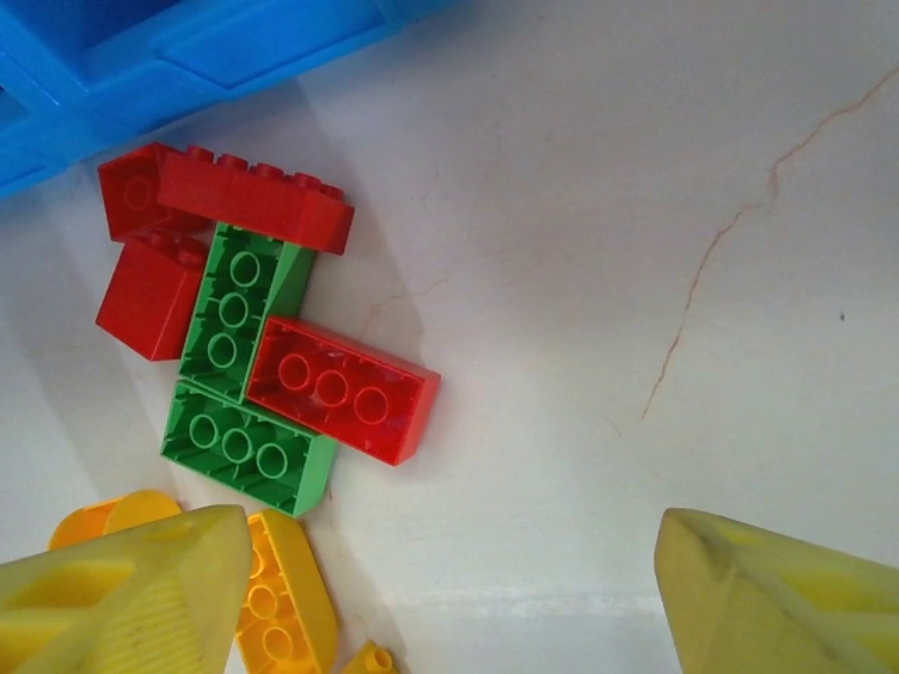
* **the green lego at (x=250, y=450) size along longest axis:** 0.067 meters
